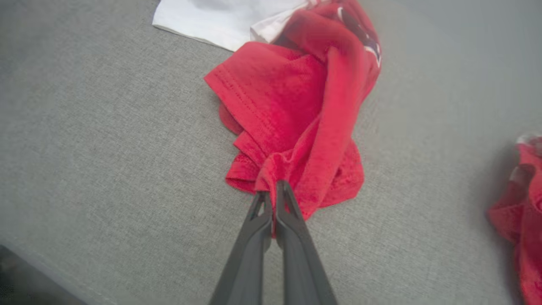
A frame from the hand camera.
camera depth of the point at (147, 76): 0.171 m
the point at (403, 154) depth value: 0.184 m
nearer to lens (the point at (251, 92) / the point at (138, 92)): the point at (251, 92)
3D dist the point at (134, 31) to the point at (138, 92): 0.066 m
